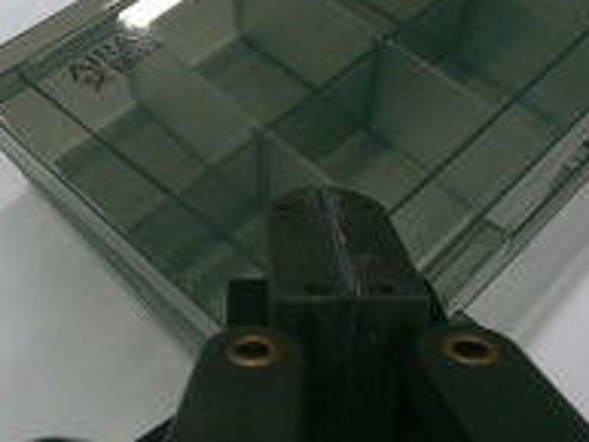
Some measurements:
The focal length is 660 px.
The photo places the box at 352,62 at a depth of 0.208m.
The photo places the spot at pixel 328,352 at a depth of 0.079m.
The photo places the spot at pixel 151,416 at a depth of 0.176m.
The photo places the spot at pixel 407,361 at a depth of 0.074m.
